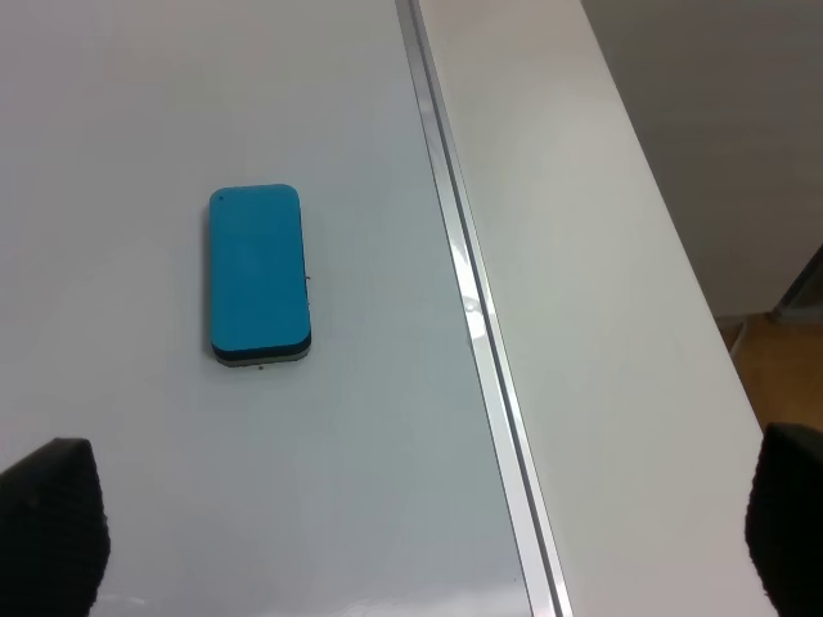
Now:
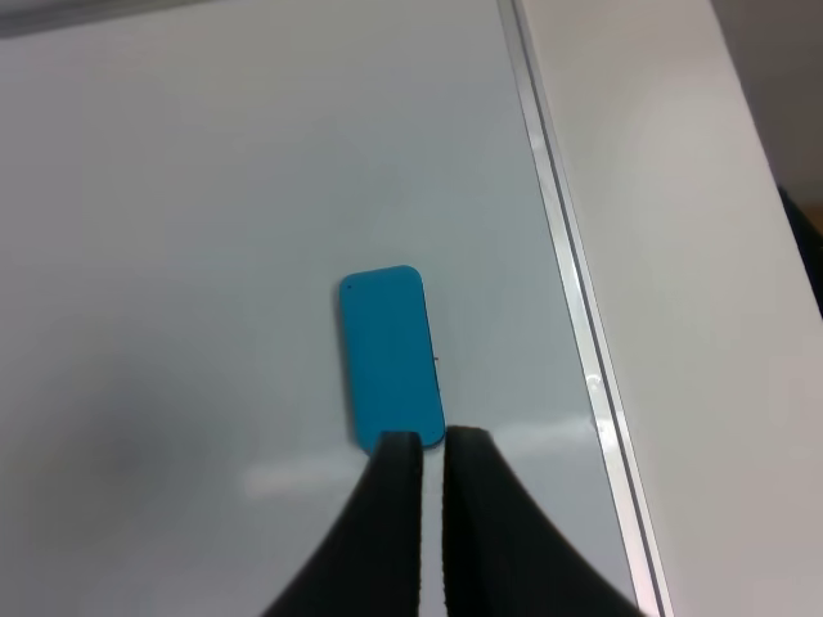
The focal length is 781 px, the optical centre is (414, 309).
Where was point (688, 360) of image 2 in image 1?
[565, 295]
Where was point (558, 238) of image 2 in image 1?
[442, 185]
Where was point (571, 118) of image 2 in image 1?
[459, 93]
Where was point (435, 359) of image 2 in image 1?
[306, 278]
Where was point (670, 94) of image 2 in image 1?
[551, 86]
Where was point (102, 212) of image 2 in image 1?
out of view
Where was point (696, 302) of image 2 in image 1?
[573, 248]
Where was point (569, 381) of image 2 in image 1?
[445, 304]
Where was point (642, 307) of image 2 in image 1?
[521, 248]
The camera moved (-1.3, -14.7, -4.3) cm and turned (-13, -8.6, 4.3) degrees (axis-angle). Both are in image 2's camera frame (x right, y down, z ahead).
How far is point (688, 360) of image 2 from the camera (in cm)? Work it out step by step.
In image 1: (565, 295)
Lens distortion: small
Corrected for the turn = (565, 295) rotated by (13, 8.6, -4.3) degrees = (690, 92)
Shift in y = 92 - 360 = -268 px
Pixels from centre = 92 - 309 = -217 px
Depth = (focal length · move down - pixels from centre · move ahead) / shift = (781 · (-14.7) - (-217) · (-4.3)) / (-268) = (-11480.7 - 933.1) / (-268) = -12413.8 / (-268) = 46.3 cm
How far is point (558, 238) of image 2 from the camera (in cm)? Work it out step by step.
In image 1: (442, 185)
Lens distortion: small
Corrected for the turn = (442, 185) rotated by (13, 8.6, -4.3) degrees = (550, -17)
Shift in y = -17 - 238 = -255 px
Pixels from centre = -17 - 309 = -326 px
Depth = (focal length · move down - pixels from centre · move ahead) / shift = (781 · (-14.7) - (-326) · (-4.3)) / (-255) = (-11480.7 - 1401.8) / (-255) = -12882.5 / (-255) = 50.5 cm
